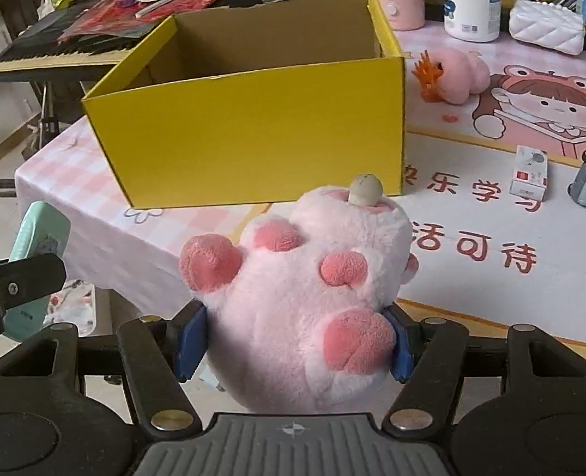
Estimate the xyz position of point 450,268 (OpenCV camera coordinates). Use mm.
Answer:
(109, 23, 267)

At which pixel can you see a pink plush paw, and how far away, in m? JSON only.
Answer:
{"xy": [306, 296], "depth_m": 0.120}

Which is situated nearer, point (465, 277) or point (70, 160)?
point (465, 277)

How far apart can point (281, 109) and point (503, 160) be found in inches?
8.44

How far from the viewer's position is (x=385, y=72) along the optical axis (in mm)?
242

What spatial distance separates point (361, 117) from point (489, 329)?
0.539ft

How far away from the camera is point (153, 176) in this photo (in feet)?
1.069

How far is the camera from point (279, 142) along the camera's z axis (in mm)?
289

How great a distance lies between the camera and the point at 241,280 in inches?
5.03

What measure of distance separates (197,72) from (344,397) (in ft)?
1.501

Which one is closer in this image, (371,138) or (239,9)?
(371,138)

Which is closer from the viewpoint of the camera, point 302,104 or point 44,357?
point 44,357

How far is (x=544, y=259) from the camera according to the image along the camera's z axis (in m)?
0.256

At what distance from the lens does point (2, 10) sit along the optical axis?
1.754m

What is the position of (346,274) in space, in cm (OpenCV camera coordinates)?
(1.6, 1.1, 12.3)

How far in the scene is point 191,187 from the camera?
0.331m

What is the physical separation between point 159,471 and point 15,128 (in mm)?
2888

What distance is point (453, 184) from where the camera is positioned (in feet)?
1.059
